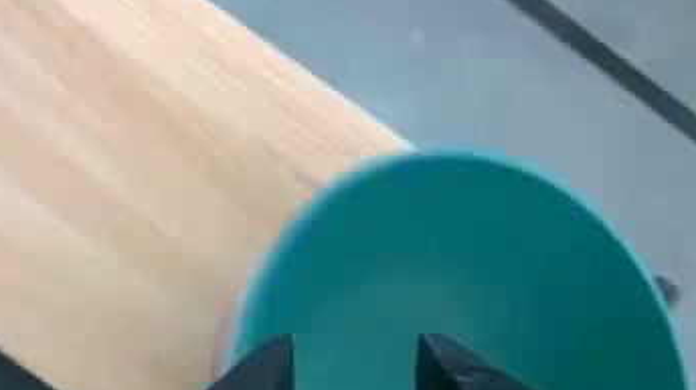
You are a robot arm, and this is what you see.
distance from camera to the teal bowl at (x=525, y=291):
0.28 metres
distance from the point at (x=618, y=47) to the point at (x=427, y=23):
0.51 metres
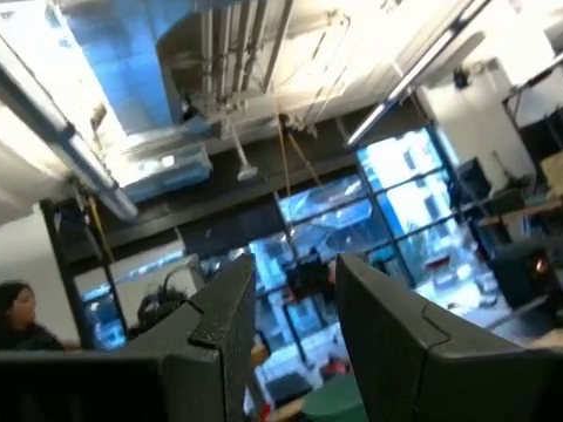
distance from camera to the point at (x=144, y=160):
3.93 metres
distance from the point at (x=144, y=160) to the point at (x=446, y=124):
3.44 metres
